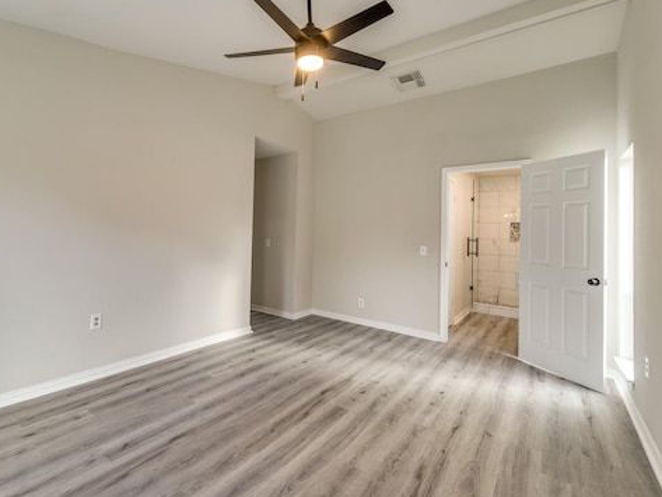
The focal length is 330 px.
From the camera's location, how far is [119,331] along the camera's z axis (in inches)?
115

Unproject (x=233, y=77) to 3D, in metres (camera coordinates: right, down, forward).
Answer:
(-1.18, -2.02, 3.79)

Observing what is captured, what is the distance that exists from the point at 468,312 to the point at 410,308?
1.95 meters

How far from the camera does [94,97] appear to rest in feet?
8.78

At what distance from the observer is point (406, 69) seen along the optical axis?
3717 mm

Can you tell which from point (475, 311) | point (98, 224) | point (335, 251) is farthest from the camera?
point (475, 311)

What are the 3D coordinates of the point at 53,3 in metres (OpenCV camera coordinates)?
(-1.93, -1.70, 2.10)

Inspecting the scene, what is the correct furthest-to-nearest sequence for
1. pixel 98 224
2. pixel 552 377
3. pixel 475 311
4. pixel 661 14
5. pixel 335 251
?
pixel 475 311 → pixel 335 251 → pixel 552 377 → pixel 98 224 → pixel 661 14

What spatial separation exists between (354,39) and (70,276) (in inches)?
130

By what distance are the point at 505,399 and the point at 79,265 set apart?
3.71 meters

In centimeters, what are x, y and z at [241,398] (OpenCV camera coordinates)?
(-73, 119, 261)

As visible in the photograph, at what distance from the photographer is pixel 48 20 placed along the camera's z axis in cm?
226

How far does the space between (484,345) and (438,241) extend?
1.36 m

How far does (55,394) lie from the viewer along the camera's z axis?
247 centimetres

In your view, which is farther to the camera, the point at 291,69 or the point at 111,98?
the point at 291,69

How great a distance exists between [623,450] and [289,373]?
7.75 ft

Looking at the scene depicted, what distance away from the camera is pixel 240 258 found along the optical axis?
4.06 meters

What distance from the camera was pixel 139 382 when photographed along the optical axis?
9.05ft

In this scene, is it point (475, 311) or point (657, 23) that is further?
point (475, 311)

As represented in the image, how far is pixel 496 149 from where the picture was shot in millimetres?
3937

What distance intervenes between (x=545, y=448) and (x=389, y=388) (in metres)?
1.09

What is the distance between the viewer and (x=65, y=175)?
8.24 ft

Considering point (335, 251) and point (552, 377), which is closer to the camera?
point (552, 377)
